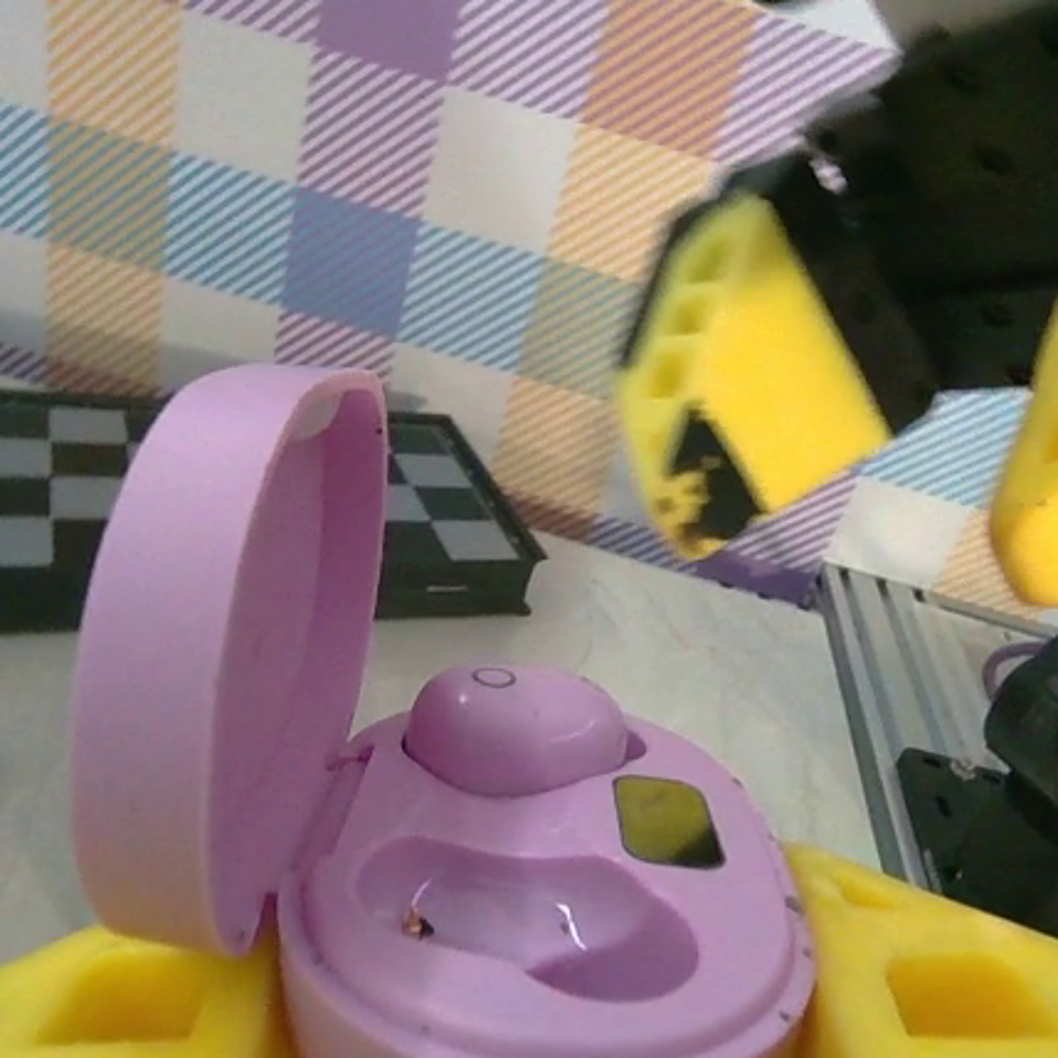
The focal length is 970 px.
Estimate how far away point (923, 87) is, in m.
0.161
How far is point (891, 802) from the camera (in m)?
0.512
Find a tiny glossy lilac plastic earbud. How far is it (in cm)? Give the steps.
Pixel: (514, 728)
Edge pixels: (405, 731), (627, 731)
Apparent size = 627 - 405 = 222 px
Real size ≈ 2.1 cm
Distance = focal length · real size / apparent size = 970 · 2.1 / 222 = 9.2 cm
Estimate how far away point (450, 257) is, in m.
0.669
